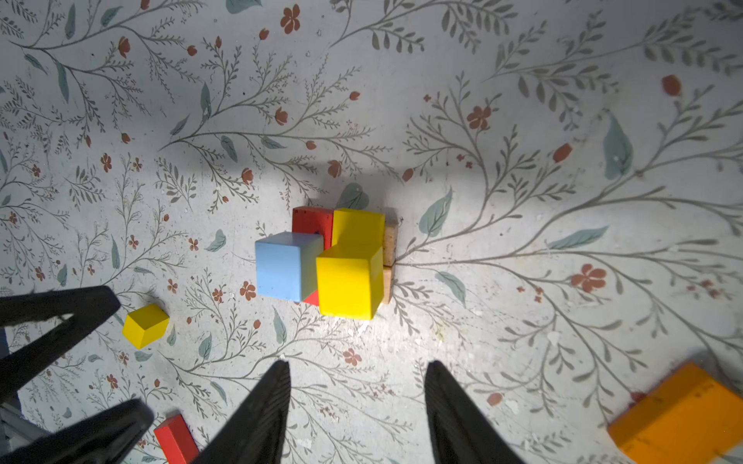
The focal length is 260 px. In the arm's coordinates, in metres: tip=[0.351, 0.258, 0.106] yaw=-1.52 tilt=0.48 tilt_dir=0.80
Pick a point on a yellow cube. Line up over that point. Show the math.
Yellow cube: pixel (347, 281)
Where the gripper would land: (401, 285)
Gap right in the image ≈ -0.017 m
Gap up in the image ≈ 0.020 m
Image right, in the arm's axes = (cos(yaw), sin(yaw)) = (cos(-1.52), sin(-1.52)) = (0.051, -0.999)
Image up, in the arm's axes = (-sin(yaw), cos(yaw)) = (0.999, 0.051)
Move = gap right × image right + gap up × image up = -0.017 × (0.051, -0.999) + 0.020 × (0.999, 0.051) = (0.019, 0.018) m
New position = tip + move = (0.351, 0.258) + (0.019, 0.018) = (0.370, 0.276) m
Length of the move = √(0.019² + 0.018²) = 0.026 m
Lined up before moving (within 0.02 m)? 0.026 ≥ 0.02, so no
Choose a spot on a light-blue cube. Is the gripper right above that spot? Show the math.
Light-blue cube: pixel (283, 265)
Where the gripper would land: (401, 285)
Gap right in the image ≈ -0.054 m
Gap up in the image ≈ 0.024 m
Image right, in the arm's axes = (cos(yaw), sin(yaw)) = (cos(-1.52), sin(-1.52)) = (0.051, -0.999)
Image up, in the arm's axes = (-sin(yaw), cos(yaw)) = (0.999, 0.051)
Move = gap right × image right + gap up × image up = -0.054 × (0.051, -0.999) + 0.024 × (0.999, 0.051) = (0.021, 0.055) m
New position = tip + move = (0.351, 0.258) + (0.021, 0.055) = (0.372, 0.313) m
Length of the move = √(0.021² + 0.055²) = 0.059 m
Lined up (within 0.02 m)? 0.059 ≥ 0.02, so no
